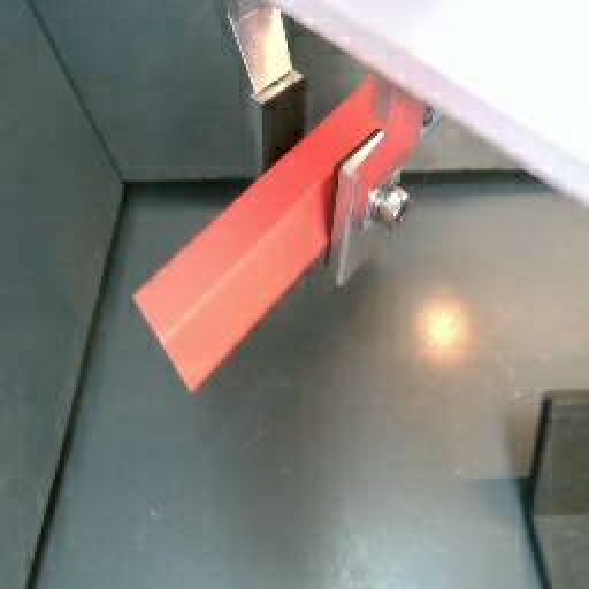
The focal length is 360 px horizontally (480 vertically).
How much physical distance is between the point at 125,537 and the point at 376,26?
0.17m

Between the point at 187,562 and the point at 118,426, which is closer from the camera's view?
the point at 187,562

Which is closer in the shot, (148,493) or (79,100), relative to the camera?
(148,493)

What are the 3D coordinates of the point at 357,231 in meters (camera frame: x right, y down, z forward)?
(0.025, -0.018, 0.130)

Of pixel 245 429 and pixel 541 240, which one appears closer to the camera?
pixel 245 429

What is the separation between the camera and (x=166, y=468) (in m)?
0.16

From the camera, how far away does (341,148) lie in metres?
0.15

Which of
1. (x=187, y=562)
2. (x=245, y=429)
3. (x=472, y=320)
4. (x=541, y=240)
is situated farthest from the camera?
(x=541, y=240)

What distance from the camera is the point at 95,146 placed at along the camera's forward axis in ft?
0.70

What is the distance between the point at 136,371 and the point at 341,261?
11.4cm

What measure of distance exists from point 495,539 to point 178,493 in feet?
0.45

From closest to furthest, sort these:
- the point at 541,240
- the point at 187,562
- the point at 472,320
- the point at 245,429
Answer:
the point at 187,562, the point at 245,429, the point at 472,320, the point at 541,240

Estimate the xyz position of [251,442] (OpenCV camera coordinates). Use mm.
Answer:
(-17, 51, 168)

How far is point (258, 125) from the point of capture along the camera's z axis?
146mm

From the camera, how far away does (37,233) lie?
17.7 cm

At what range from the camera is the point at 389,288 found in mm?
202

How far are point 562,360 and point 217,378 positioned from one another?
17.6cm

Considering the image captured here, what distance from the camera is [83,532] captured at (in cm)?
15.3

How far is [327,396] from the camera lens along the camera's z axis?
177mm

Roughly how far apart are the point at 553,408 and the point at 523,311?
0.07 meters

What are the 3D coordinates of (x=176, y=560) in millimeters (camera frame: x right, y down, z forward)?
(-47, 82, 149)

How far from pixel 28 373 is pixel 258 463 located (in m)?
0.11

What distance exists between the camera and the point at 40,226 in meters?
0.18
